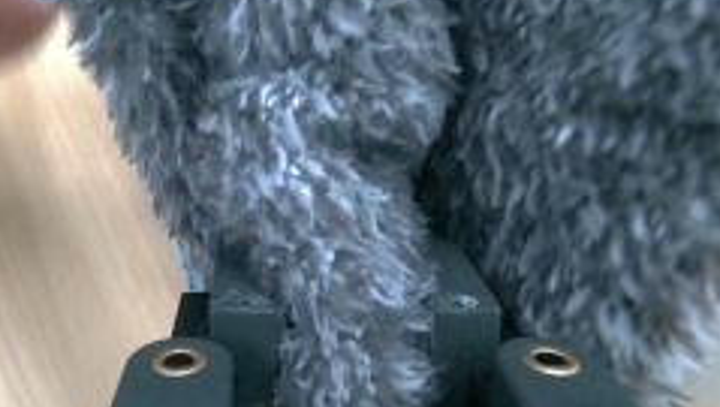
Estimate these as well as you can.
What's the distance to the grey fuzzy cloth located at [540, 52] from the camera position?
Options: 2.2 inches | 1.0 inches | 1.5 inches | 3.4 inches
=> 3.4 inches
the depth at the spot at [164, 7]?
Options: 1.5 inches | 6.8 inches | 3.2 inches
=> 3.2 inches
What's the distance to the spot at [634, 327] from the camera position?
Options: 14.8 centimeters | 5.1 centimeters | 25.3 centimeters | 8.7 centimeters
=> 8.7 centimeters
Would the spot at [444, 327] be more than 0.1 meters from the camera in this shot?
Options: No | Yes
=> No
